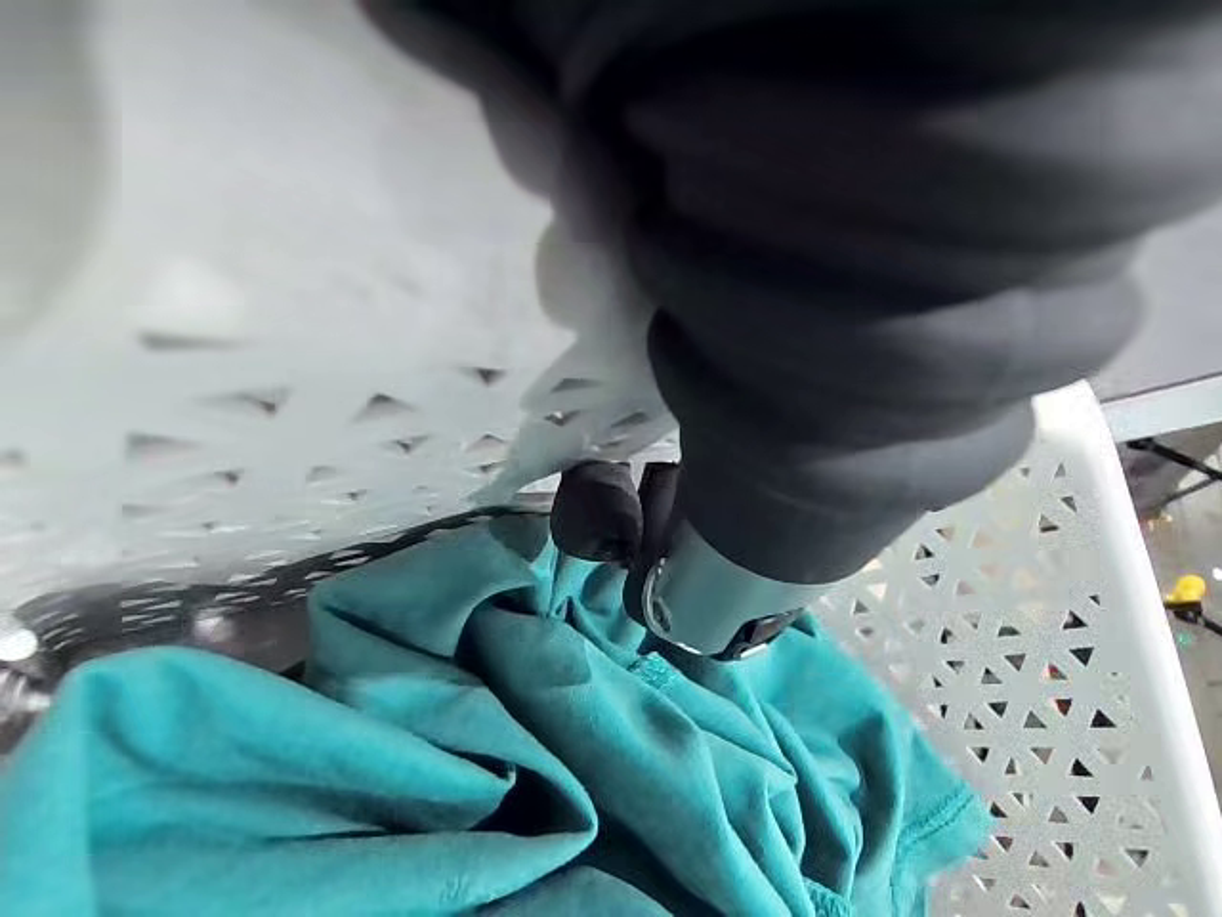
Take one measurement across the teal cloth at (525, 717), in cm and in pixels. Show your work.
True size ≈ 18.7 cm
Edge pixels: (44, 717), (907, 717)
Apparent size = 907 − 44 = 863 px
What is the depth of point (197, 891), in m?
0.08
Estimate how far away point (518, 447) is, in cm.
9.2
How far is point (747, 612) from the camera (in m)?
0.09
